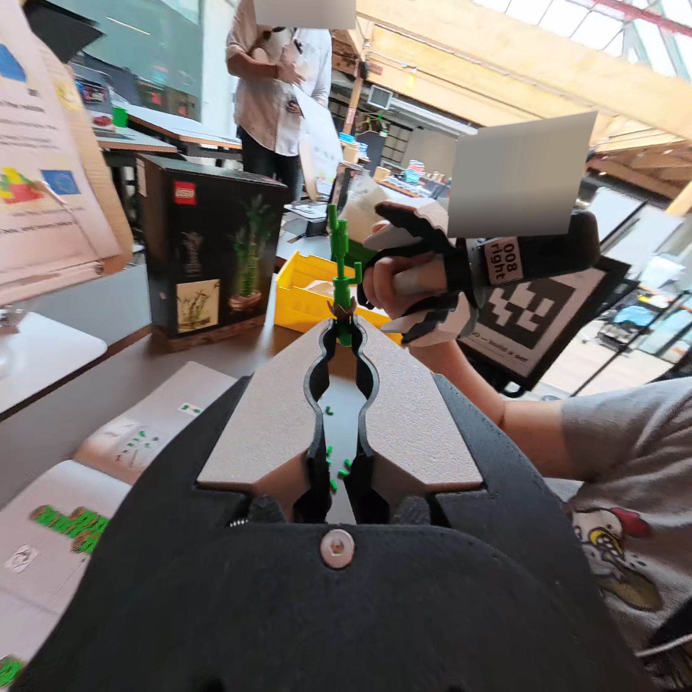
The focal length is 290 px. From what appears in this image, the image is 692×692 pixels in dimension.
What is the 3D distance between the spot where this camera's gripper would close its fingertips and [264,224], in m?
0.383

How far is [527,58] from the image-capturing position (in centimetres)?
451.3

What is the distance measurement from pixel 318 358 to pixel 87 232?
1.301 feet

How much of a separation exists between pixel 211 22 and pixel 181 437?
23.954 ft

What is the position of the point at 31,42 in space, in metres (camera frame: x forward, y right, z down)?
(0.276, -0.299, -0.289)

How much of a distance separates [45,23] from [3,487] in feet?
5.612

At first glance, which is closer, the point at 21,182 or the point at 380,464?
the point at 380,464

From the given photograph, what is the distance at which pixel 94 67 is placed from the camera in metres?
2.229

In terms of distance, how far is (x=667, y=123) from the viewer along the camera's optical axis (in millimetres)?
4302

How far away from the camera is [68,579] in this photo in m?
0.233

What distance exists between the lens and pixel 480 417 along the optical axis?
8.0 cm

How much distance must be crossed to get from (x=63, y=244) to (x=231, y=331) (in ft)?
0.828

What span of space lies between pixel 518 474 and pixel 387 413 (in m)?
0.033

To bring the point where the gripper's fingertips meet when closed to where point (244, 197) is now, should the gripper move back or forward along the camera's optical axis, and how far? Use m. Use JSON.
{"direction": "forward", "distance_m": 0.260}

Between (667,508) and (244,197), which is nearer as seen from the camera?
(667,508)

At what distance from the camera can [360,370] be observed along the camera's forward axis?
104 millimetres

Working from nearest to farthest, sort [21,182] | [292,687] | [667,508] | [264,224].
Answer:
[292,687], [667,508], [21,182], [264,224]

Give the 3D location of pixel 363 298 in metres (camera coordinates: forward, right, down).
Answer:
(0.298, 0.018, -0.049)

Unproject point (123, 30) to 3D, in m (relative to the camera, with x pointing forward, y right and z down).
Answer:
(3.628, -2.777, -3.943)

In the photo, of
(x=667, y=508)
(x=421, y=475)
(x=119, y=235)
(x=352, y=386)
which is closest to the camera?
(x=421, y=475)

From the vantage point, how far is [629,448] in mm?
306

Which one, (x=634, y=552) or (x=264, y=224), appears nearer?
(x=634, y=552)

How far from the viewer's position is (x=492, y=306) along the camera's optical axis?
2.209 feet

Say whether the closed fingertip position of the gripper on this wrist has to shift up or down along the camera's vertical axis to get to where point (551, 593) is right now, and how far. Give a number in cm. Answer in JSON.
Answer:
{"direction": "down", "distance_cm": 5.5}

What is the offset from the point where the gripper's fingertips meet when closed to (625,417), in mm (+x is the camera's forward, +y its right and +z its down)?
(164, 306, 92)

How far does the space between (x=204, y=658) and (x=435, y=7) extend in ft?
23.457

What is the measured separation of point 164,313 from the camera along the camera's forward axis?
428 mm
